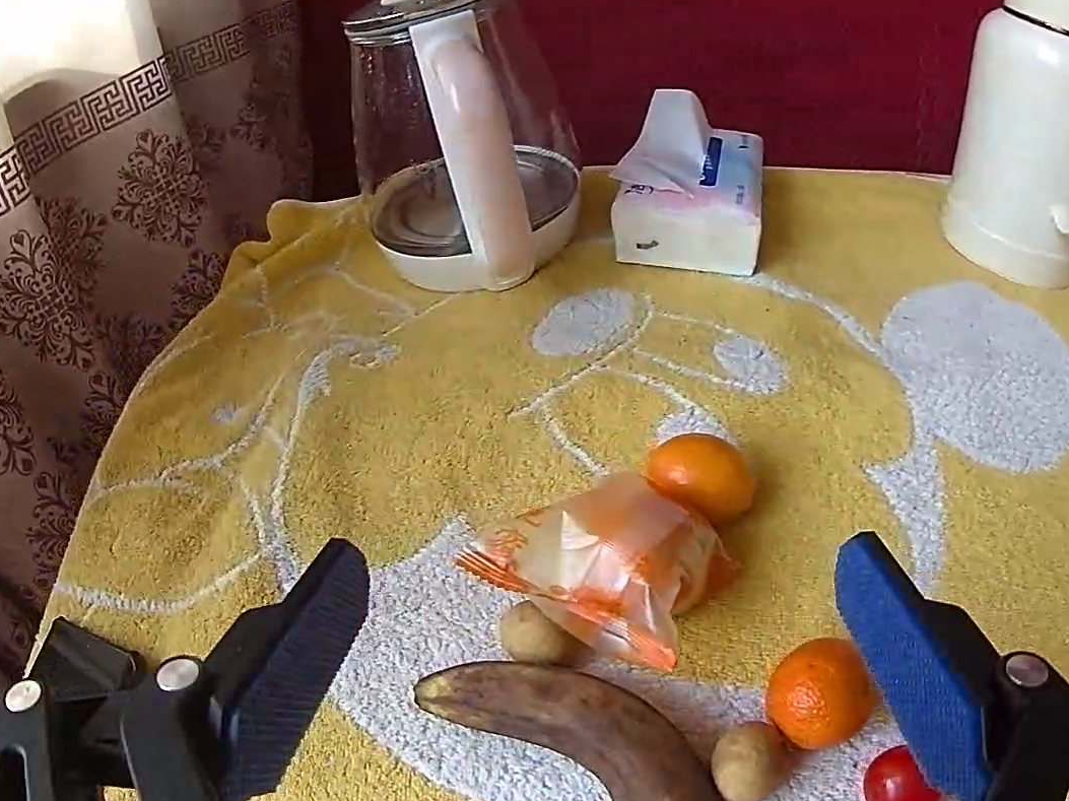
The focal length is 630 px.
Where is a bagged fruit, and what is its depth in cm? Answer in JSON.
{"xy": [615, 557], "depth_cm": 19.3}
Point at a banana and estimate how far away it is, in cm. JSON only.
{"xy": [660, 787], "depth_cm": 15.9}
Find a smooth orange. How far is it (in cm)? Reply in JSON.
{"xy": [818, 694], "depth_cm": 16.9}
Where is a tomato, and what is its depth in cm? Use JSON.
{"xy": [897, 796], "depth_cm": 14.6}
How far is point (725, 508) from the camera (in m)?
0.241
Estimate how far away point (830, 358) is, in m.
0.321
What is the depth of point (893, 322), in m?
0.342
